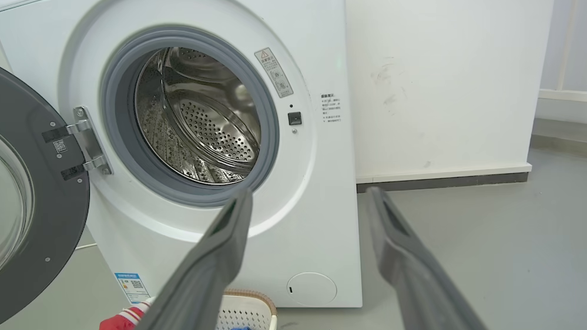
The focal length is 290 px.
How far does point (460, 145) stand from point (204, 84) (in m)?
0.914

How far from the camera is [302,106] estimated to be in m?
0.498

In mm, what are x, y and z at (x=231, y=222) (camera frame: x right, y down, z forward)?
(-20, 19, 94)

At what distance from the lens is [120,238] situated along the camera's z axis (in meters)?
0.665

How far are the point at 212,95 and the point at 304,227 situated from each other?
1.802 feet

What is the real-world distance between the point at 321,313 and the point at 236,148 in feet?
1.842

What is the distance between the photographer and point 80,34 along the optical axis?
0.505 metres

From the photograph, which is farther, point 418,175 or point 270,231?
point 418,175

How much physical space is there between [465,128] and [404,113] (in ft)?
0.740

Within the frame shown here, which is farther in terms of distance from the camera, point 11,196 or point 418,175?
point 418,175

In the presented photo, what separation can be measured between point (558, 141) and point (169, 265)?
1618mm

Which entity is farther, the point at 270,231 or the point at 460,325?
the point at 270,231

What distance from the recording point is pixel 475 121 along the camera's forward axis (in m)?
1.008

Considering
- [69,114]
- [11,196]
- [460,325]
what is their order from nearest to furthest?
[460,325]
[11,196]
[69,114]

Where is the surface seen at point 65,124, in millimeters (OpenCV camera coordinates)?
(-421, -74, 544)

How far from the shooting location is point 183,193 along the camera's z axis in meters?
0.617

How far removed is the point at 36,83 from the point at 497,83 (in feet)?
4.026

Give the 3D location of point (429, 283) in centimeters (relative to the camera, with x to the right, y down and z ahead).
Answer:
(3.4, 3.0, 7.0)

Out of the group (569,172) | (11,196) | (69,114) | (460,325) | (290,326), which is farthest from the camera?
(569,172)

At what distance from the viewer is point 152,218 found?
0.646 m

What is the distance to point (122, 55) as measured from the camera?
517 millimetres

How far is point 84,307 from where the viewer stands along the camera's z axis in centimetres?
83.3

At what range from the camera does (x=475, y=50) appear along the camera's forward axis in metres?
0.921
